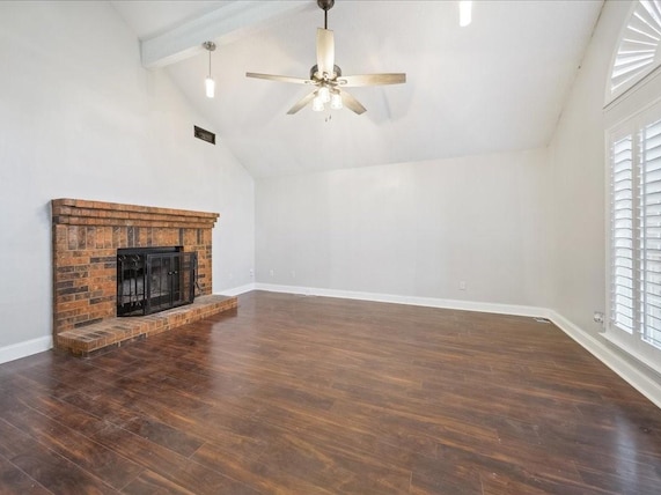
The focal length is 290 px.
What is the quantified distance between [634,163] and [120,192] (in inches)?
201

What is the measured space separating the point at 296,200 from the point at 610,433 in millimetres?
4972

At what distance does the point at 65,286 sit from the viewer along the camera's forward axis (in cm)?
291

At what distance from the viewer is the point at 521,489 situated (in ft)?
4.27

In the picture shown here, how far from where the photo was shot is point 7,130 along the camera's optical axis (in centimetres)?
257

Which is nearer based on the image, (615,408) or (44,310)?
(615,408)

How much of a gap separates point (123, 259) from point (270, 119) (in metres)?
2.88

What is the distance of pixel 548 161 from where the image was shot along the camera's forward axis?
13.1 ft

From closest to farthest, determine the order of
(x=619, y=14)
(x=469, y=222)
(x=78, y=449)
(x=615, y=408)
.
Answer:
(x=78, y=449) → (x=615, y=408) → (x=619, y=14) → (x=469, y=222)

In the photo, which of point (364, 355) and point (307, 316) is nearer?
point (364, 355)

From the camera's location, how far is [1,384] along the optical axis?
2154 mm

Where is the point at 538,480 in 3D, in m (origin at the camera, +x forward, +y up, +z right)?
(1.35, -1.08, 0.96)

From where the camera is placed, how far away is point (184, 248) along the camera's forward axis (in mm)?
4288

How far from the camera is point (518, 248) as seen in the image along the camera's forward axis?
4186 millimetres

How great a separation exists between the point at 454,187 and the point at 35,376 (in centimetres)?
526

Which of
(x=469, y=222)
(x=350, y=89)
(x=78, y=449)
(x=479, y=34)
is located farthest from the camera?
(x=469, y=222)

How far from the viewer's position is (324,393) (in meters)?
2.05

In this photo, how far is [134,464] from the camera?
1399 millimetres

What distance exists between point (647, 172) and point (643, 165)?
0.09m

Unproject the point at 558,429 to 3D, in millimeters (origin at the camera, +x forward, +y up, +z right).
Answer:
(1705, -1063, 1328)

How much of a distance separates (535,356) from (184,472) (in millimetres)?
2946

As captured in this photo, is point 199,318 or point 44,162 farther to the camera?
point 199,318

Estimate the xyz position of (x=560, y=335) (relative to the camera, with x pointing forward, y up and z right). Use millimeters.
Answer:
(3284, -993, 2584)
